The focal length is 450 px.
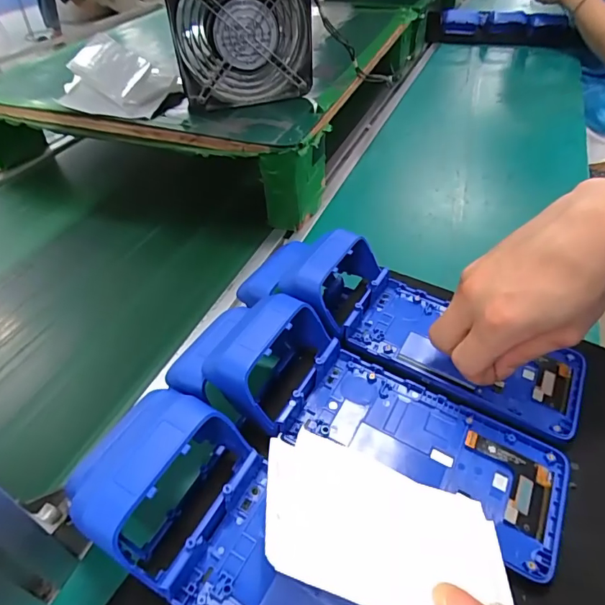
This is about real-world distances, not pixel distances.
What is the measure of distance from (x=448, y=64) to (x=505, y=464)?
920 millimetres

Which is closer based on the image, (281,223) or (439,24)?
(281,223)

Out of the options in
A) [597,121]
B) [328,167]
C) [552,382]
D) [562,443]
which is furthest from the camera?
[597,121]

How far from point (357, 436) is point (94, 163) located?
1.873 feet

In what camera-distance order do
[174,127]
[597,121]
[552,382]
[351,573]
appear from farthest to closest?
1. [597,121]
2. [174,127]
3. [552,382]
4. [351,573]

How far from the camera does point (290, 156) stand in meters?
0.453

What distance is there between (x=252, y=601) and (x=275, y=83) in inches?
19.46

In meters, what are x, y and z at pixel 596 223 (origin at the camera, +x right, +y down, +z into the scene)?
(0.171, -0.046, 0.258)

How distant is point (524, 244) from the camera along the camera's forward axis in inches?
10.89

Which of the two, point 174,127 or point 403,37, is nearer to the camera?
point 174,127

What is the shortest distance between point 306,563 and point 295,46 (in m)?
0.522

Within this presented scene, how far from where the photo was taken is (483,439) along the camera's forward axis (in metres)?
0.296

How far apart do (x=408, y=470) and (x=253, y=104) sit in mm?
434

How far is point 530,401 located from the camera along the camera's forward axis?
31.5 cm

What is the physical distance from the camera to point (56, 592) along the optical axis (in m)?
0.282

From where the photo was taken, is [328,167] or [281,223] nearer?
[281,223]

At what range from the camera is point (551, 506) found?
0.273 metres

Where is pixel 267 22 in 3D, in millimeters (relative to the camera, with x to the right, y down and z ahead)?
(-38, -305, 475)

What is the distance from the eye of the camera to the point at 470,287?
0.290 meters

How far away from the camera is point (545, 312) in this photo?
25.9 cm

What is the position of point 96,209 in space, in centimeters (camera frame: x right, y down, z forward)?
(-29.5, -13.4, 64.9)

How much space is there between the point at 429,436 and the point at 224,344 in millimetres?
146

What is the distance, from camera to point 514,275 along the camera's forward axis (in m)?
0.272
